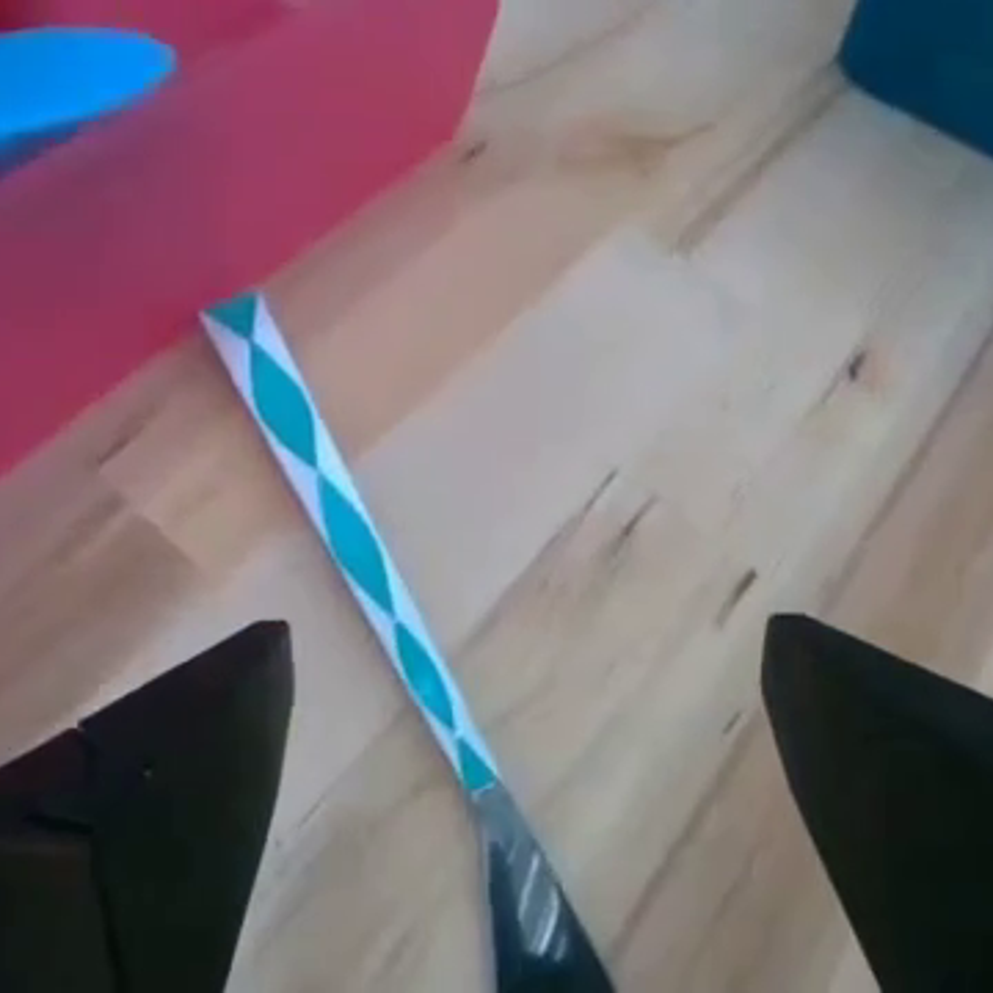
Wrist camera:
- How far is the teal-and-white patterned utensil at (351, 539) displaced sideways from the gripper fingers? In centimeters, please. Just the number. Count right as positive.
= -3
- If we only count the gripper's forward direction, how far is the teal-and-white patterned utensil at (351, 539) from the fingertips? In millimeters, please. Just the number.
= 64
